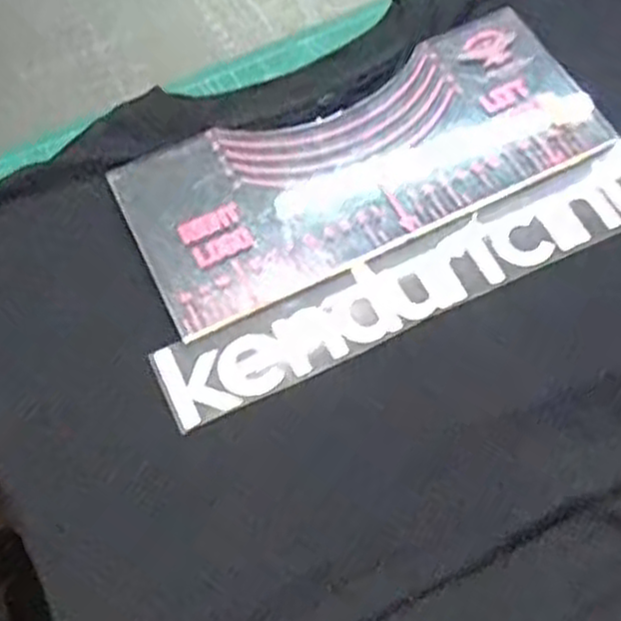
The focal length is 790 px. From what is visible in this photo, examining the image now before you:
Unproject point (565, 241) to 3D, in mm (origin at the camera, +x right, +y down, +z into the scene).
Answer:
(133, -36, 405)

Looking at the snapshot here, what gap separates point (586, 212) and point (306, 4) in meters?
0.23

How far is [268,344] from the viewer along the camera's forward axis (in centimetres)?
39.0

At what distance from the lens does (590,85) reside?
443 millimetres

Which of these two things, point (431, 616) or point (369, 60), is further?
point (369, 60)

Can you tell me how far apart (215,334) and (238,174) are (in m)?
0.10

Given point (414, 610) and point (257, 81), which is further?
point (257, 81)

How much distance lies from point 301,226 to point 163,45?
0.17 metres

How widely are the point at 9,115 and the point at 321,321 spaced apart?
0.24 meters

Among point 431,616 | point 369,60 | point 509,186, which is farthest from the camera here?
point 369,60

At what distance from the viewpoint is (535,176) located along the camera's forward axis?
42.0 centimetres

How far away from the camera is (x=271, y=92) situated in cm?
47.5

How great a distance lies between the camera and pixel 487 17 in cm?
47.6

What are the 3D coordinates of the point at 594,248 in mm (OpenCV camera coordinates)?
(147, -32, 400)

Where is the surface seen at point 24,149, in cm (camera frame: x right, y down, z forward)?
(-16.4, -9.3, 47.4)

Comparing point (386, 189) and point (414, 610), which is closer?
point (414, 610)

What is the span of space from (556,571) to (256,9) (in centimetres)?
38.5

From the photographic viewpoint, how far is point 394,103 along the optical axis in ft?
1.50

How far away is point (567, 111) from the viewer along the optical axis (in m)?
0.43

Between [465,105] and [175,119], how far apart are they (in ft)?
0.54

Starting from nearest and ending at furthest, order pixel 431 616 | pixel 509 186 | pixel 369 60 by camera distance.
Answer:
1. pixel 431 616
2. pixel 509 186
3. pixel 369 60

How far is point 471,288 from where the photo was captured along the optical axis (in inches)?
15.57

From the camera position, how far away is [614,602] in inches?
12.39
